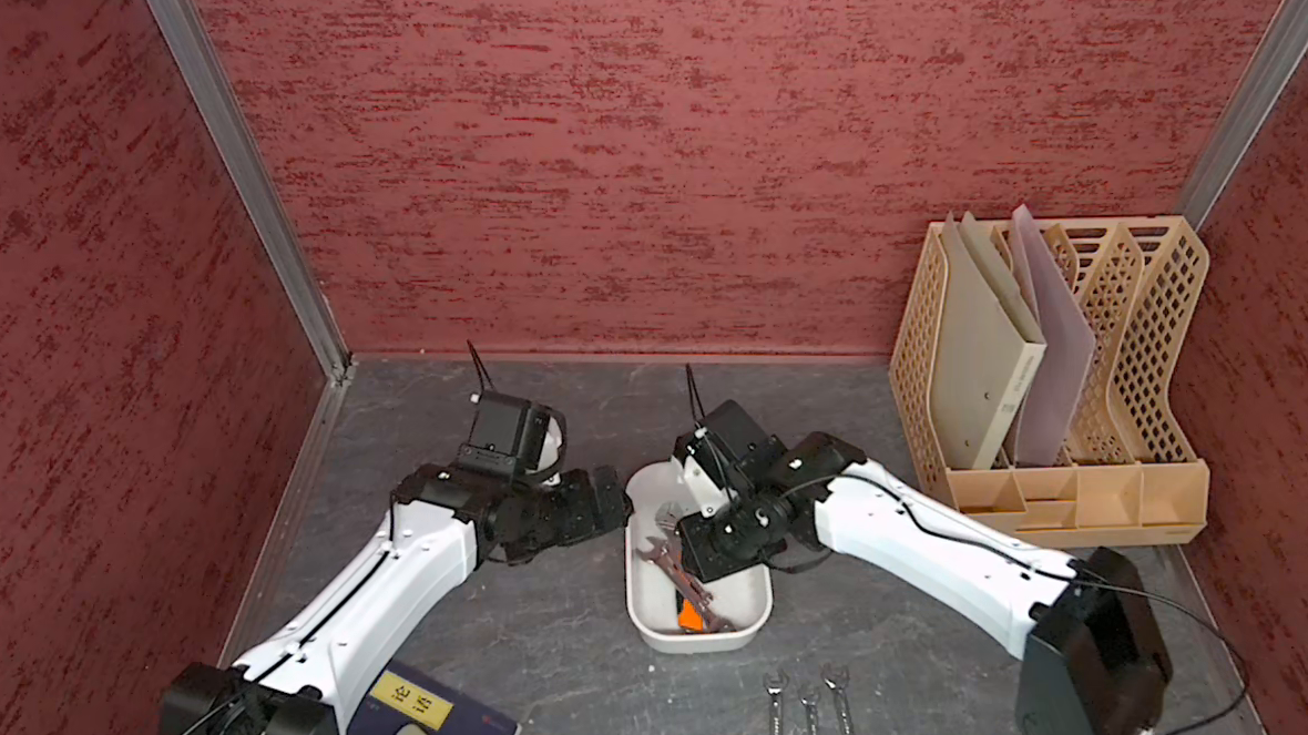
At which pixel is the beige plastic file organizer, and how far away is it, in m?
(1127, 469), 0.995 m
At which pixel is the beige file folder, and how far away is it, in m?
(989, 363), 0.865 m
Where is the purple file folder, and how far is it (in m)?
(1045, 422), 1.008 m
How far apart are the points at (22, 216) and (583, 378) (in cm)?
67.7
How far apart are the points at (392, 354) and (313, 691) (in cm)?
88.2
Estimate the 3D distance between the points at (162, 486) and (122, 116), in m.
0.376
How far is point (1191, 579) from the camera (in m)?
1.058
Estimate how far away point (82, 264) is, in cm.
74.8
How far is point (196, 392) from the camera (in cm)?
92.4
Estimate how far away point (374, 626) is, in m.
0.499
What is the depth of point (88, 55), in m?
0.750
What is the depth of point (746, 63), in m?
0.905
